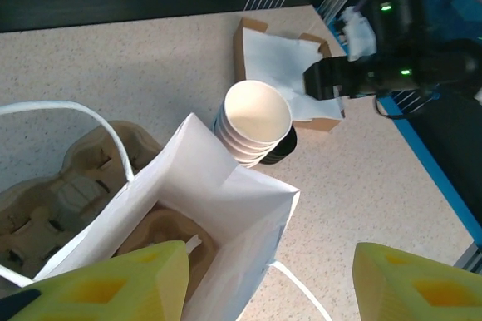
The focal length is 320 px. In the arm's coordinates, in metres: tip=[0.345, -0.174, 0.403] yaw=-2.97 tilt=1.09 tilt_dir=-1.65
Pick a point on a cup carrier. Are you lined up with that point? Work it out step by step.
Cup carrier: pixel (167, 226)
Where the gripper would land, going straight down: (133, 318)
Error right in the image ≈ 0.017 m
Error up in the image ≈ 0.108 m
Image right, in the arm's axes = (cos(yaw), sin(yaw)) = (cos(-2.97), sin(-2.97)) = (-0.985, -0.171)
Image up, in the arm's axes = (-sin(yaw), cos(yaw)) = (0.171, -0.985)
Move = error right × image right + error up × image up = 0.017 × (-0.985, -0.171) + 0.108 × (0.171, -0.985) = (0.002, -0.109) m
Target = tip + move = (0.345, -0.174) + (0.002, -0.109) = (0.347, -0.283) m
Length of the move = √(0.002² + (-0.109)²) = 0.109 m
Lined up (within 0.02 m)? 0.109 ≥ 0.02, so no
